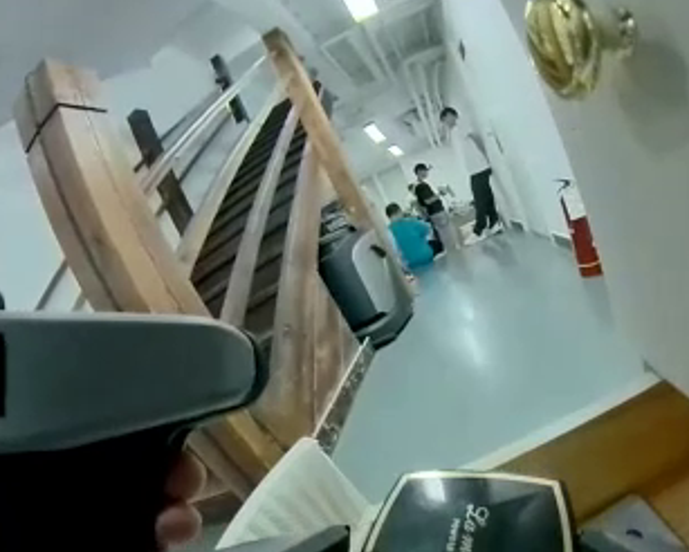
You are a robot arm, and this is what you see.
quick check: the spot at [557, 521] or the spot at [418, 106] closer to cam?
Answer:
The spot at [557, 521]
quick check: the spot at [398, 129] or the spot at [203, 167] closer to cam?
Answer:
The spot at [203, 167]
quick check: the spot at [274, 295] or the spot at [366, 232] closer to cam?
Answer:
The spot at [274, 295]
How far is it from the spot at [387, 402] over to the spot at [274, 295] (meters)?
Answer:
Approx. 0.60 meters
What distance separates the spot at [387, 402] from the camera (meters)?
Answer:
Approx. 1.25 meters
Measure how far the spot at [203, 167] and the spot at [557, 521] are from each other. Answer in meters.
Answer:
Approx. 3.82 meters
